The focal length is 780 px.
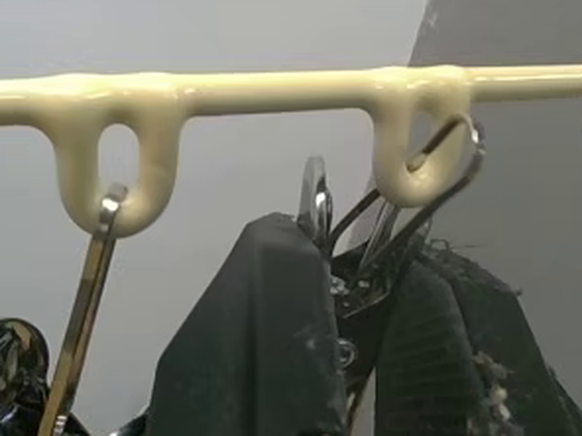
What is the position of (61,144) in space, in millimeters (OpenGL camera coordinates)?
(-24, 8, -81)

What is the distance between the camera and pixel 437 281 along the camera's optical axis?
0.083 meters

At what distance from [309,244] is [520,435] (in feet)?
0.103

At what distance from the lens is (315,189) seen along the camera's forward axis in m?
0.105

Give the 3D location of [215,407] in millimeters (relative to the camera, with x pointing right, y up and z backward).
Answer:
(-6, -16, -66)

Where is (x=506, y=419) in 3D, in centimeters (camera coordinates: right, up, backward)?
(1.8, -1.7, -6.6)

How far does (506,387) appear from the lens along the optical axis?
0.227 feet

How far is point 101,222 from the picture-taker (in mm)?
94

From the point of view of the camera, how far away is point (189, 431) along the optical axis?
0.214 feet

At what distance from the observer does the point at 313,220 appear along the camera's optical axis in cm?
9.6

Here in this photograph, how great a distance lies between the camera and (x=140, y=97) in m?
0.084

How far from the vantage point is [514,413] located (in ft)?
0.219

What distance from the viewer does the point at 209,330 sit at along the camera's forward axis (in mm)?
75
